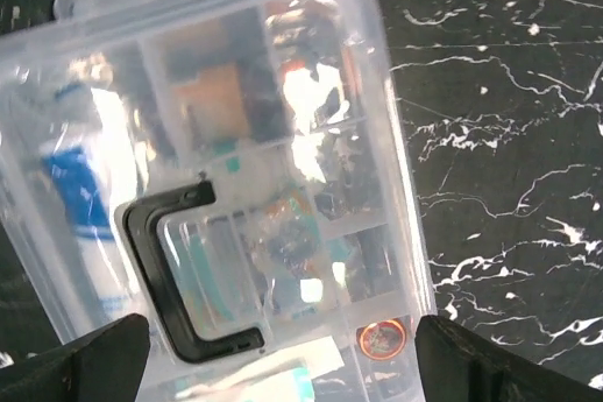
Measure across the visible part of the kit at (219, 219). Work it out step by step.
Real span: about 17.4 cm
Endpoints: (20, 259), (412, 181)
Apparent span = sqrt((412 - 20)^2 + (259 - 181)^2) = 400 px
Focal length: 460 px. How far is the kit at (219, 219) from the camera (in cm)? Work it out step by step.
Depth = focal length * real span / apparent span = 460 * 17.4 / 400 = 20.0 cm
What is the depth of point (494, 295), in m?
0.36
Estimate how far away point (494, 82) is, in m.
0.31
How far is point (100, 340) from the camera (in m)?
0.11
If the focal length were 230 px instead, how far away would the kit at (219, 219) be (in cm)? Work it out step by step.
Depth = focal length * real span / apparent span = 230 * 17.4 / 400 = 10.0 cm
